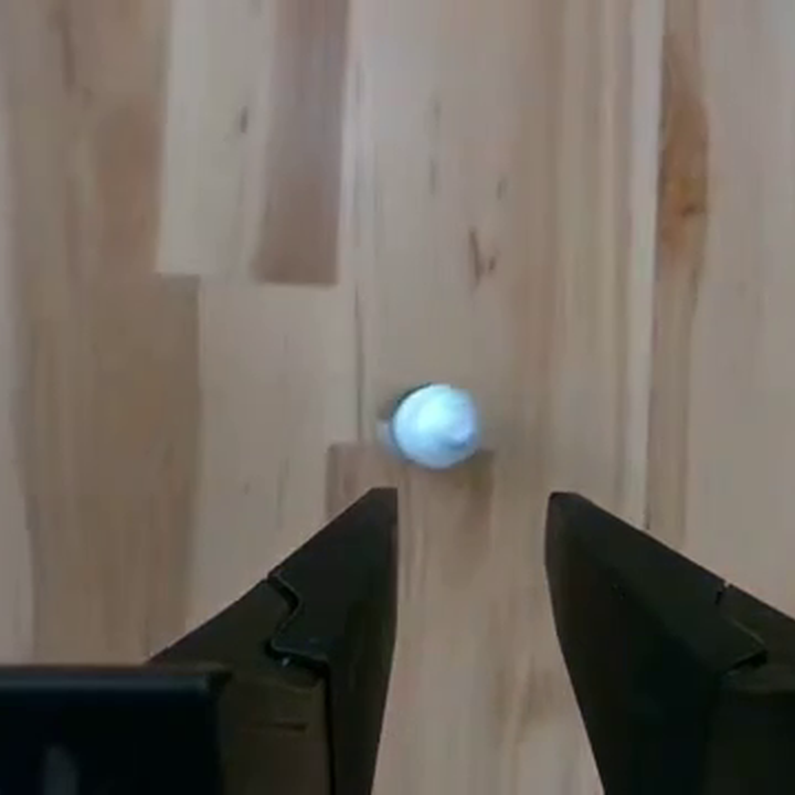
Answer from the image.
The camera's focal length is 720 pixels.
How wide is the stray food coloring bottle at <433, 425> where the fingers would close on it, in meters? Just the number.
0.024
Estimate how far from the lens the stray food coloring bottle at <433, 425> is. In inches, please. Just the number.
6.9
